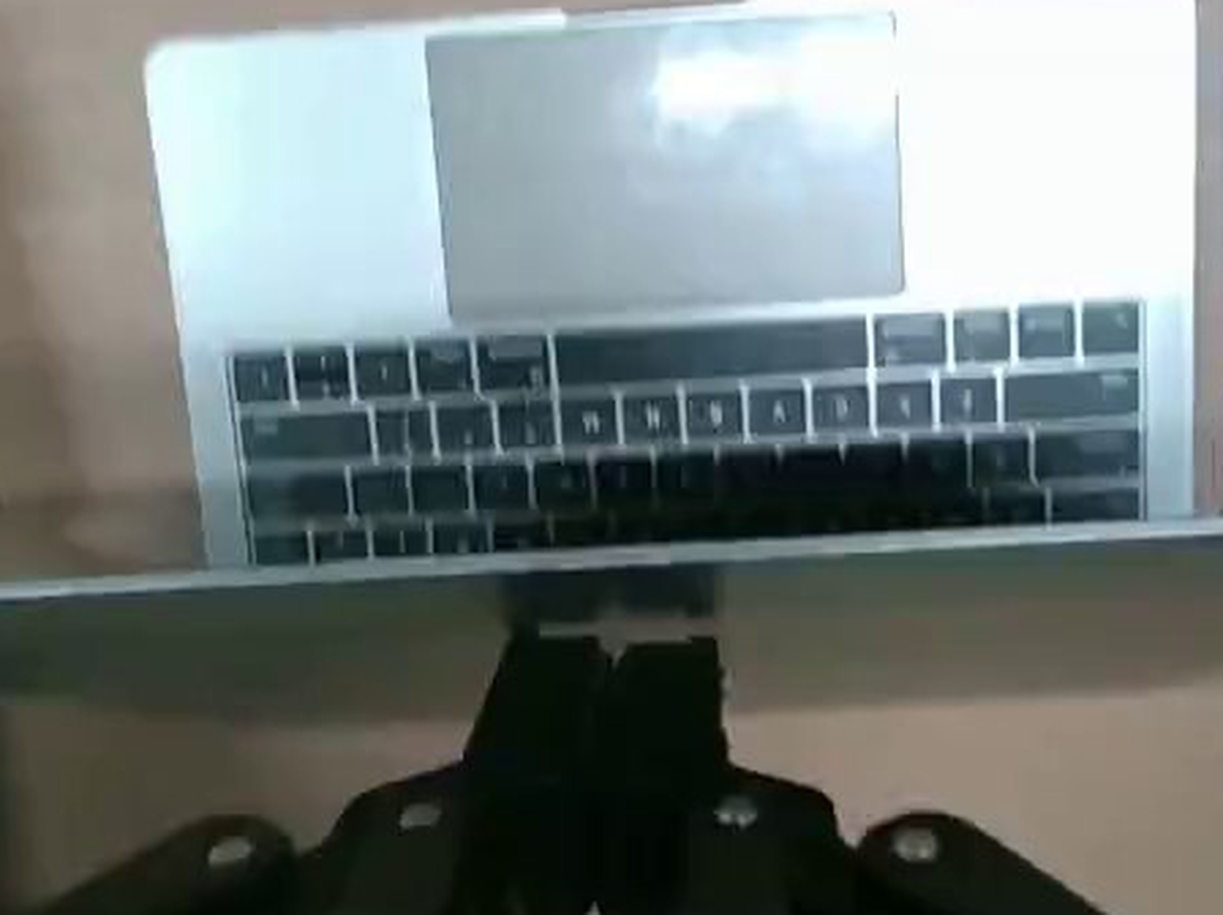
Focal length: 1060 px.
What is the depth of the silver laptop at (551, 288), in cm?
32.0
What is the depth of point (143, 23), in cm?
31.5
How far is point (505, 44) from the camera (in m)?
0.31
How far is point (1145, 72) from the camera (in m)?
0.30
